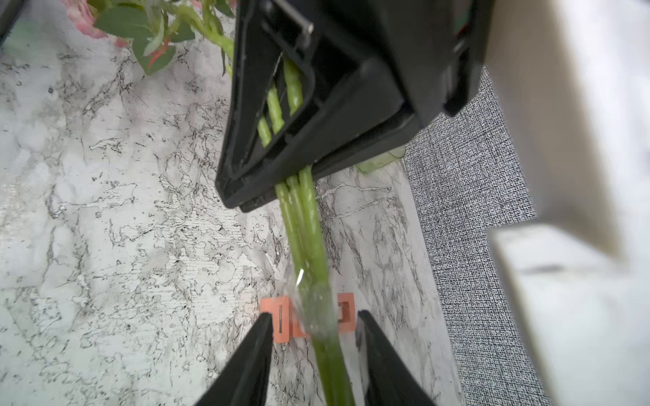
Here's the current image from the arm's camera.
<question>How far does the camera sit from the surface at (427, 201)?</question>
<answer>60.7 cm</answer>
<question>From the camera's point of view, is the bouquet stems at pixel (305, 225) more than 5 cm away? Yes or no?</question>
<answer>Yes</answer>
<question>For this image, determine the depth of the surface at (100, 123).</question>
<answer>27.0 cm</answer>
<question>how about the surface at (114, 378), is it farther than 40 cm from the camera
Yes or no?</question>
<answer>No</answer>
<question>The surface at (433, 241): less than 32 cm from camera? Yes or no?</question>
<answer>No</answer>
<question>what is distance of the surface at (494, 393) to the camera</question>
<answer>44.3 cm</answer>
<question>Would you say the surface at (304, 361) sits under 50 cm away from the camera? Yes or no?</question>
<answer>Yes</answer>
